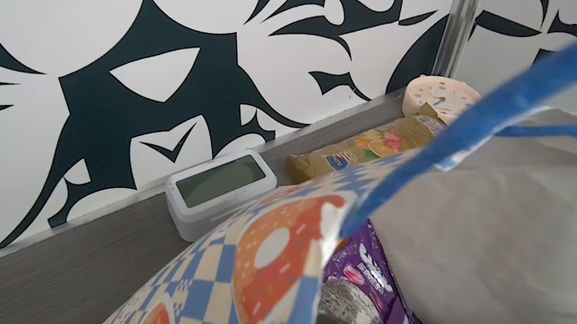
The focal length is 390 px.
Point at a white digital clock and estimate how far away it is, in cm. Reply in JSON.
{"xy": [214, 187], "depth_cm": 49.1}
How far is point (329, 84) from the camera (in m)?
0.70
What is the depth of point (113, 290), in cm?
43.3
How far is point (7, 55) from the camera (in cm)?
40.7
